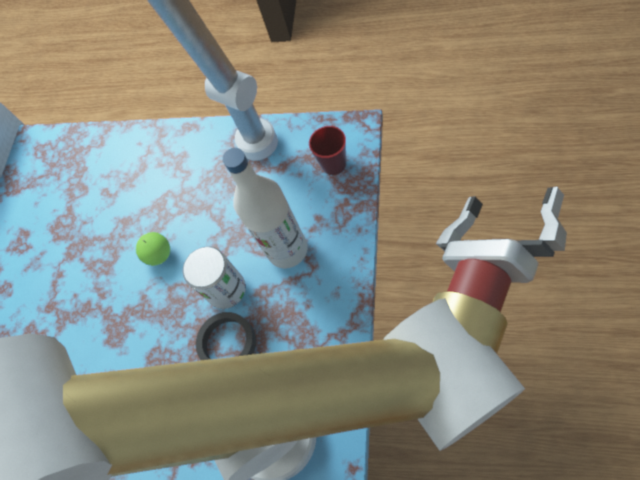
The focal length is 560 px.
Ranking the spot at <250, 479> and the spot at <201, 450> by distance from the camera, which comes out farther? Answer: the spot at <250, 479>
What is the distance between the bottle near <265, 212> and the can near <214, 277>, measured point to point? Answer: 14.8 cm
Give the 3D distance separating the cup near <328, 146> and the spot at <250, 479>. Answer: 58.3 cm
